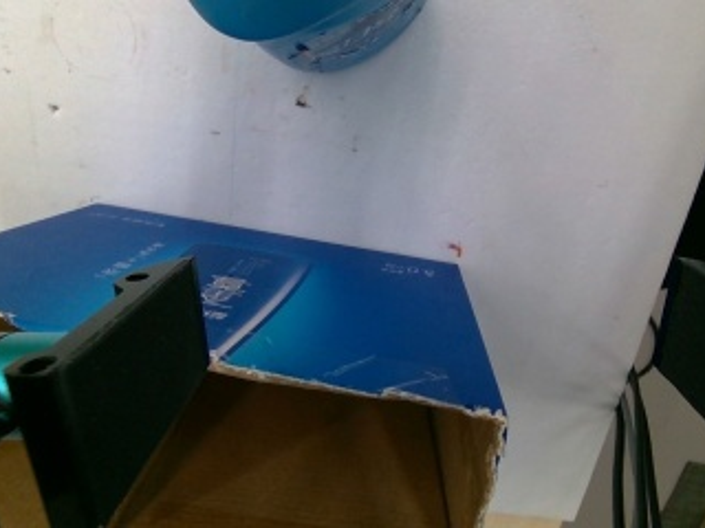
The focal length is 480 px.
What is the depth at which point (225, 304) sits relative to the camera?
0.694 ft

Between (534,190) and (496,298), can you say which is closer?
(534,190)

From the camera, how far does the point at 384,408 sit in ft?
1.022

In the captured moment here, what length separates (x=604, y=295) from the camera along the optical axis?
31.7 cm

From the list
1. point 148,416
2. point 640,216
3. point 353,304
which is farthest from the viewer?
point 640,216

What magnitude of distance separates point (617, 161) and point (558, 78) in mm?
65

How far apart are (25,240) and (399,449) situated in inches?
8.87

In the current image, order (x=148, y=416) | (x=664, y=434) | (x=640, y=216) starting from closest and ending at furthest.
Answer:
(x=148, y=416), (x=640, y=216), (x=664, y=434)

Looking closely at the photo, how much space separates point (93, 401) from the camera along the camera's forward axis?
6.6 cm

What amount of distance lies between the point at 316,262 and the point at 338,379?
4.59 inches

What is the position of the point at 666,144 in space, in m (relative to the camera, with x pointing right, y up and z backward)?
(0.195, 0.075, -0.282)

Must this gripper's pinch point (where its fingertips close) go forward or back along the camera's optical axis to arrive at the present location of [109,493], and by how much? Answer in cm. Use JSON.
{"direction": "back", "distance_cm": 4.4}

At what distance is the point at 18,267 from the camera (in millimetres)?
218

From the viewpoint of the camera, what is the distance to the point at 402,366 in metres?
0.186

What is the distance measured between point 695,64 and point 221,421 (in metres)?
0.350

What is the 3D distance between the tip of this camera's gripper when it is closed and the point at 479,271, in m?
0.218

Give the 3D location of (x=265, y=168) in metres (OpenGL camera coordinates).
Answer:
(-0.055, 0.061, -0.310)

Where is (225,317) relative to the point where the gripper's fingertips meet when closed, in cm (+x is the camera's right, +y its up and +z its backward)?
(-7.0, -1.5, -8.8)

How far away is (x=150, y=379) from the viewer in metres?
0.080

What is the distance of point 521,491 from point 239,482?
0.245 metres

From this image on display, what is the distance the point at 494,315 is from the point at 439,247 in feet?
0.210

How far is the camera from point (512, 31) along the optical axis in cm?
27.1

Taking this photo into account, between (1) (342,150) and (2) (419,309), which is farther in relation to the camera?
(1) (342,150)

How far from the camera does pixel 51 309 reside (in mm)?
188

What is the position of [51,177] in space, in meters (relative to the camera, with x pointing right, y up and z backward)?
(-0.195, 0.057, -0.325)

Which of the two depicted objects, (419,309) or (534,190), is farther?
(534,190)

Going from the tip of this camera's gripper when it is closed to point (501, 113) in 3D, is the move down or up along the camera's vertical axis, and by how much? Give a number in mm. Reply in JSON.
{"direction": "up", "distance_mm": 100}
